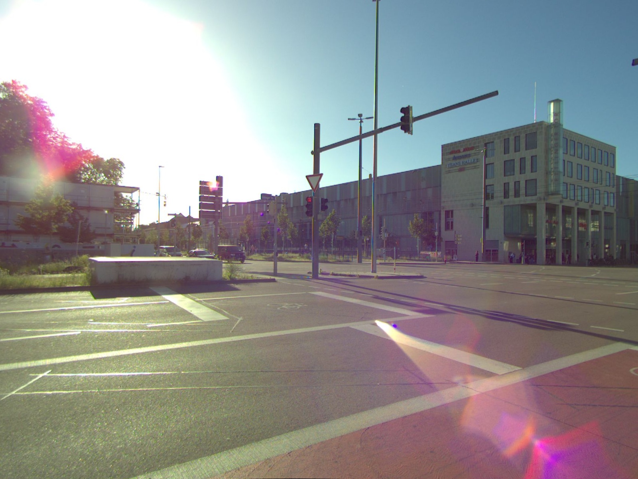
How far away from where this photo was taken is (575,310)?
30.7 feet

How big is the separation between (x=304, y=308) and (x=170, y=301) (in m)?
3.07

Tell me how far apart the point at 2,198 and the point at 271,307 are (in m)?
44.0

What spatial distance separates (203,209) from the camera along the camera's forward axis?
32226 millimetres

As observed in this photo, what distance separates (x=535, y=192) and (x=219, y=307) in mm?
65396

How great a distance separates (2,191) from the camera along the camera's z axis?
38.5m

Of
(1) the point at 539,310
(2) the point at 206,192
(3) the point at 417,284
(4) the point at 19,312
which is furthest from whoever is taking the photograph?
(2) the point at 206,192

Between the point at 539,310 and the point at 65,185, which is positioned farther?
the point at 65,185

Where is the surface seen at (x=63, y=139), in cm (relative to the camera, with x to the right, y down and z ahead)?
(-3281, -1234, 4860)

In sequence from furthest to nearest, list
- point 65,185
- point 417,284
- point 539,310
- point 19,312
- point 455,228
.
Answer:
point 455,228 > point 65,185 > point 417,284 > point 539,310 > point 19,312

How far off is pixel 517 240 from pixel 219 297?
233 feet

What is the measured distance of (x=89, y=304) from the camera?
26.6 feet

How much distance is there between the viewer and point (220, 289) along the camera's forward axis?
1086cm

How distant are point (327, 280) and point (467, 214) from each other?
62.5 metres

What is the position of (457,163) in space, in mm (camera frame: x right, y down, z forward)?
(25010, -13100, 72736)

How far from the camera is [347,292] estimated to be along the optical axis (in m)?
11.0

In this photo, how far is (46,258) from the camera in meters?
24.7

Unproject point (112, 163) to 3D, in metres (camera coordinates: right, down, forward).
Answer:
(-33.68, -11.80, 62.13)

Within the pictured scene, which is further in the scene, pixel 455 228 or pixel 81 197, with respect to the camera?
pixel 455 228

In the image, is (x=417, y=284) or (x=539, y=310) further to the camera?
(x=417, y=284)

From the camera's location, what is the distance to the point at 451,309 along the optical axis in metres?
9.04

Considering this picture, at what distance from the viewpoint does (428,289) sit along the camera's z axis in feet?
40.9

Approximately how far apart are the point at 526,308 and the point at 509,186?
62.9 m
